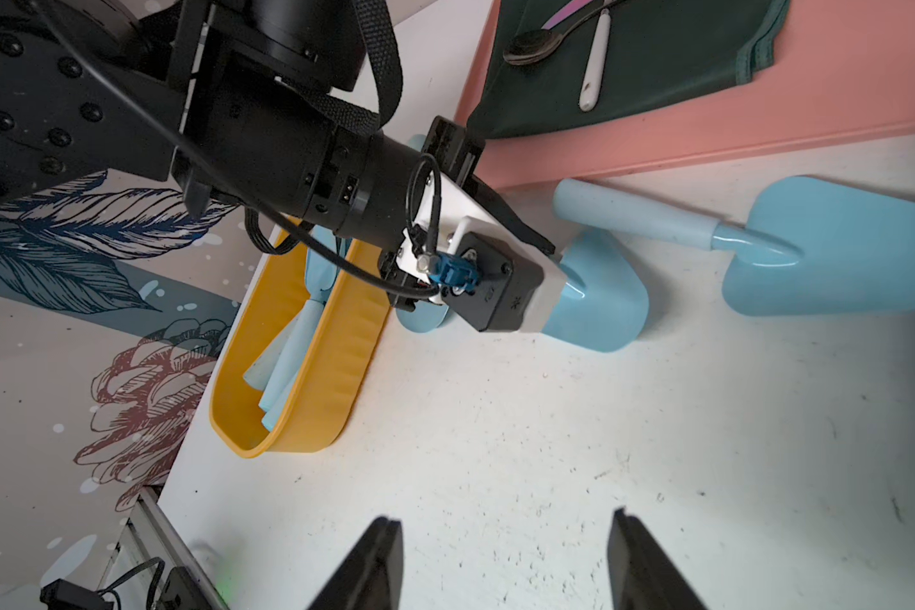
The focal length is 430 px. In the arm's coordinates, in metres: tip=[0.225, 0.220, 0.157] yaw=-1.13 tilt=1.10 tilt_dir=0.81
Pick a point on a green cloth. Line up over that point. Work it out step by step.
Green cloth: at (692, 34)
Going straight down, the gripper lands at: (688, 547)
Offset right in the picture ≈ 0.064 m
Offset up in the picture ≈ 0.288 m
Picture right, in the arm's axes = (cos(yaw), sin(yaw)) = (cos(-1.13), sin(-1.13)) = (0.427, -0.904)
Picture up, in the arm's axes = (-sin(yaw), cos(yaw)) = (0.904, 0.427)
Move = offset right * picture right + offset up * picture up = 0.064 * (0.427, -0.904) + 0.288 * (0.904, 0.427) = (0.288, 0.065) m
Goal = tip + move = (0.225, 0.220) + (0.288, 0.065) = (0.513, 0.285) m
Distance to move = sqrt(0.288^2 + 0.065^2) = 0.295 m
Already lined up (within 0.02 m)? 0.295 >= 0.02, so no
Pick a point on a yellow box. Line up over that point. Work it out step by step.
Yellow box: at (312, 421)
Going straight down, the gripper lands at: (688, 547)
Offset right in the picture ≈ -0.273 m
Offset up in the picture ≈ 0.083 m
Picture right, in the arm's axes = (cos(yaw), sin(yaw)) = (cos(-1.13), sin(-1.13)) = (0.427, -0.904)
Picture up, in the arm's axes = (-sin(yaw), cos(yaw)) = (0.904, 0.427)
Move = offset right * picture right + offset up * picture up = -0.273 * (0.427, -0.904) + 0.083 * (0.904, 0.427) = (-0.042, 0.282) m
Goal = tip + move = (0.225, 0.220) + (-0.042, 0.282) = (0.183, 0.502) m
Distance to move = sqrt((-0.042)^2 + 0.282^2) = 0.285 m
Already lined up (within 0.02 m)? 0.285 >= 0.02, so no
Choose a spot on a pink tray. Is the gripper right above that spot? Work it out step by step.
Pink tray: at (897, 53)
Going straight down, the gripper lands at: (688, 547)
Offset right in the picture ≈ 0.147 m
Offset up in the picture ≈ 0.206 m
Picture right, in the arm's axes = (cos(yaw), sin(yaw)) = (cos(-1.13), sin(-1.13)) = (0.427, -0.904)
Picture up, in the arm's axes = (-sin(yaw), cos(yaw)) = (0.904, 0.427)
Move = offset right * picture right + offset up * picture up = 0.147 * (0.427, -0.904) + 0.206 * (0.904, 0.427) = (0.249, -0.045) m
Goal = tip + move = (0.225, 0.220) + (0.249, -0.045) = (0.474, 0.175) m
Distance to move = sqrt(0.249^2 + (-0.045)^2) = 0.253 m
Lined up (within 0.02 m)? 0.253 >= 0.02, so no
